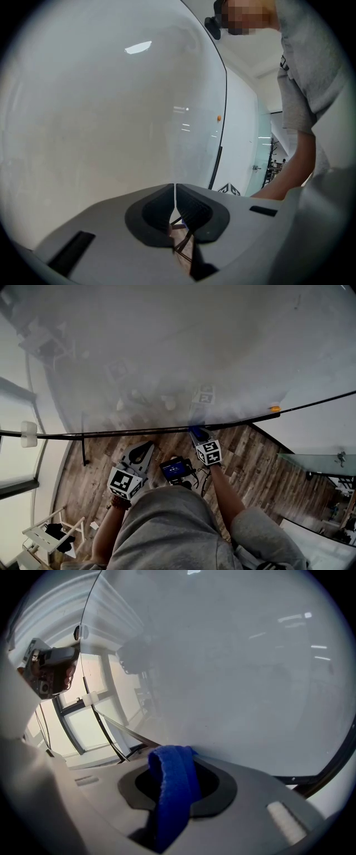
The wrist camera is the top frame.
The board near (111,111) and pixel (143,124) differ in depth, and the closer of them is the board near (111,111).
The range from the camera to pixel (209,174) is 42.3 centimetres.
Comparing pixel (246,115) with pixel (126,123), the object at greater depth is pixel (246,115).
The distance between the lens and pixel (222,81) is 40.7 centimetres.
The vector from the board near (111,111) to pixel (126,123) has a length of 2.6 centimetres.
The Euclidean distance from pixel (191,126) to pixel (204,69) measures 22.4 centimetres.
Pixel (191,126) lies at roughly 22.4 centimetres from the camera.
Seen from the camera, pixel (204,69) lies at a depth of 23.6 centimetres.
